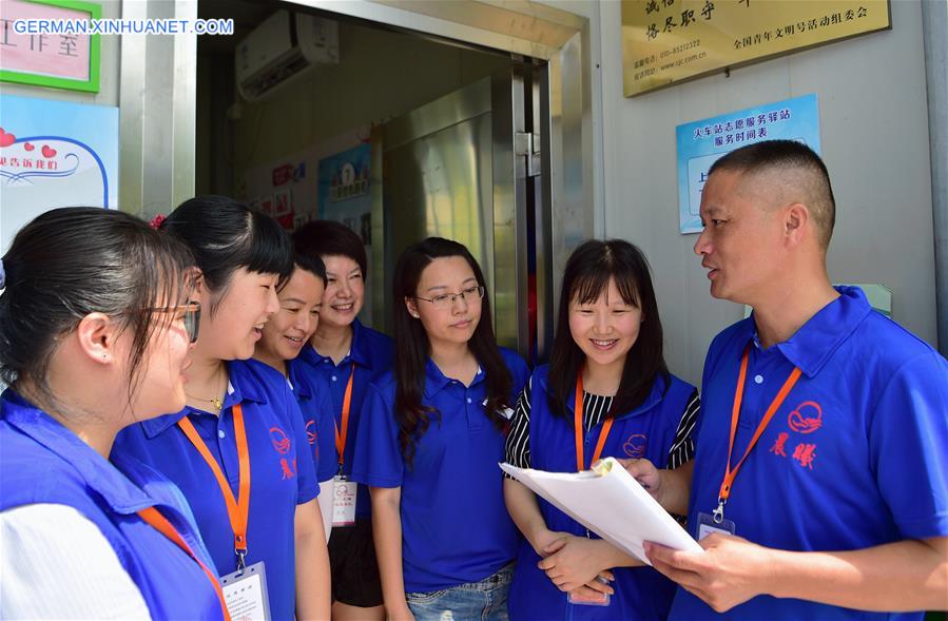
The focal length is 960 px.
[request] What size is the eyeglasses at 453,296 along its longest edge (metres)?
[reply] 0.13
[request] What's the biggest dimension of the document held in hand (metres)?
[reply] 0.30
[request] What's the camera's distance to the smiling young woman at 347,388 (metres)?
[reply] 1.92
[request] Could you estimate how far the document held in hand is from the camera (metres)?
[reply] 1.30
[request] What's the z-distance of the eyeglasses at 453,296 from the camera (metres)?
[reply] 1.80
